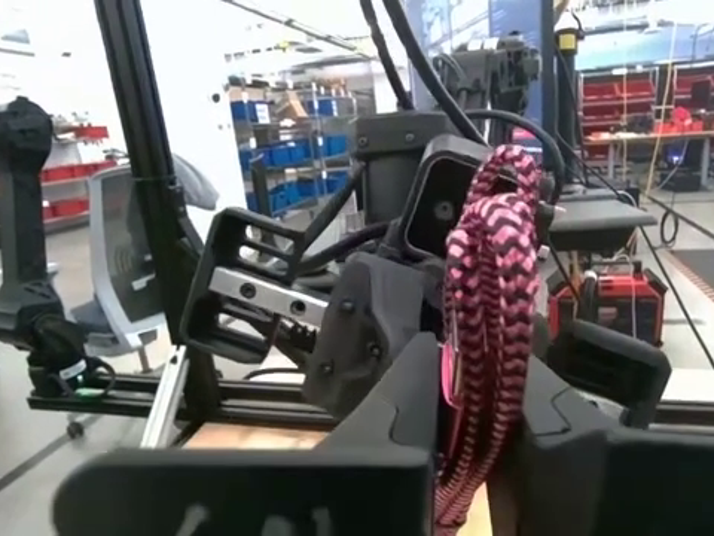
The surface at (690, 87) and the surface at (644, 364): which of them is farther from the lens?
The surface at (690, 87).
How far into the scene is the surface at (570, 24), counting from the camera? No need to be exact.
1.2 m.
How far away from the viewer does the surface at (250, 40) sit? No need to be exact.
4.7 m.
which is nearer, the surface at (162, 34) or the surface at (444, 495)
The surface at (444, 495).
